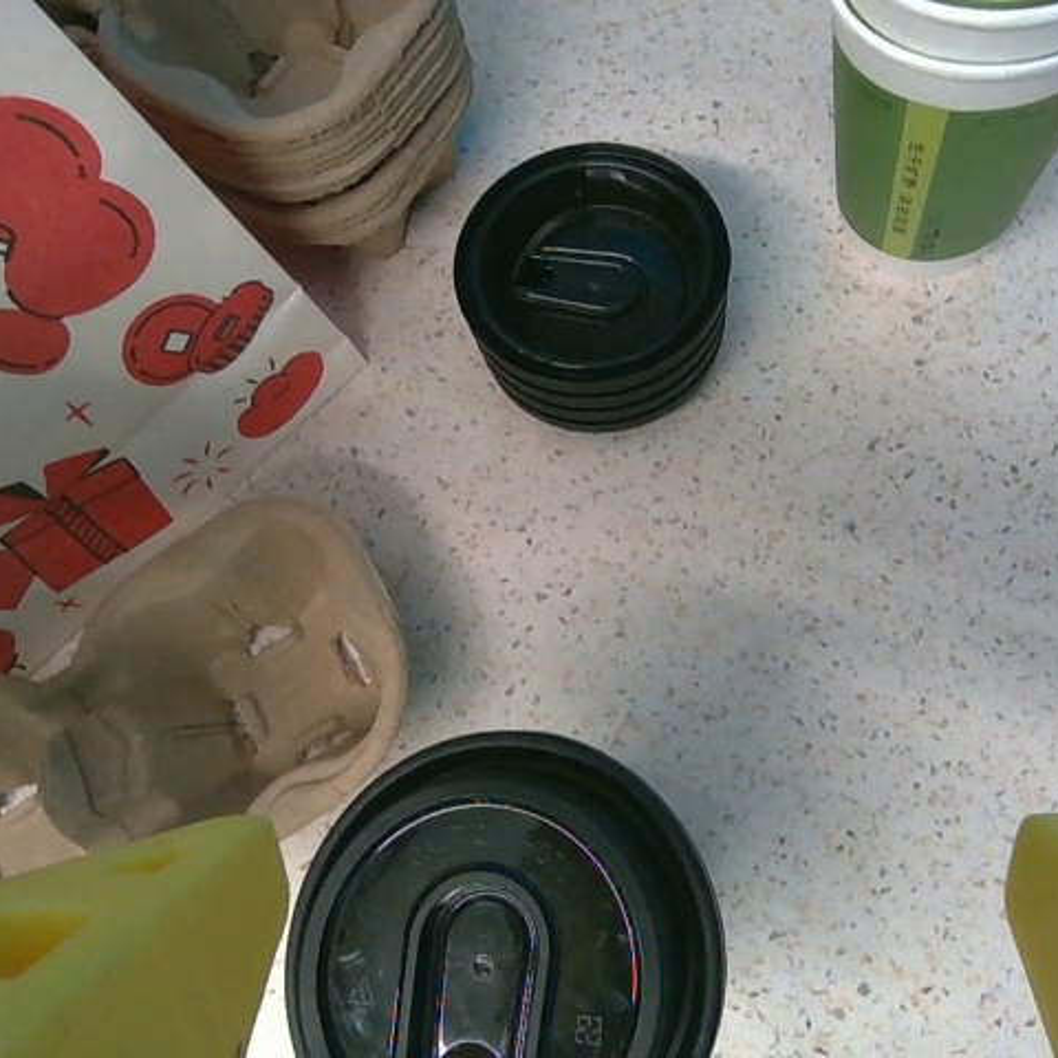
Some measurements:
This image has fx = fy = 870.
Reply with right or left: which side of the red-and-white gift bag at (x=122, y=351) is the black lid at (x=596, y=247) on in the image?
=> right
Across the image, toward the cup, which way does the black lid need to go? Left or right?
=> right
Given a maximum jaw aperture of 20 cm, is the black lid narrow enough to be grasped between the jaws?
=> yes
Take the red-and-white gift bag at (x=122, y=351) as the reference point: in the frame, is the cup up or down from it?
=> up
